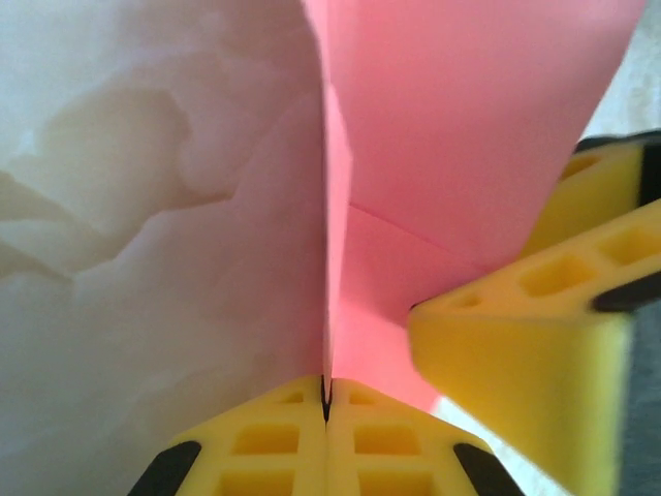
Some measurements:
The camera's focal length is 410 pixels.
Is the distance from the camera to the spot at (221, 96) smaller than the distance from the camera to the spot at (179, 447)?

nope

What's the distance from my viewpoint to the paper at (465, 135)? Roughly is fine.

~4 inches

The spot at (104, 371) is how far from the camera? Roughly is fine.

~3 inches

Can you tell how far the spot at (64, 348) is from the camera? Roughly is fine.

~3 inches

Find the distance between the spot at (52, 115) and the camera. Roughly is fine.

~3 inches

Could you check if the spot at (60, 167) is closer to the camera than 4 inches?

yep

So is the spot at (472, 295) further from the camera than 5 inches, would you say?

nope

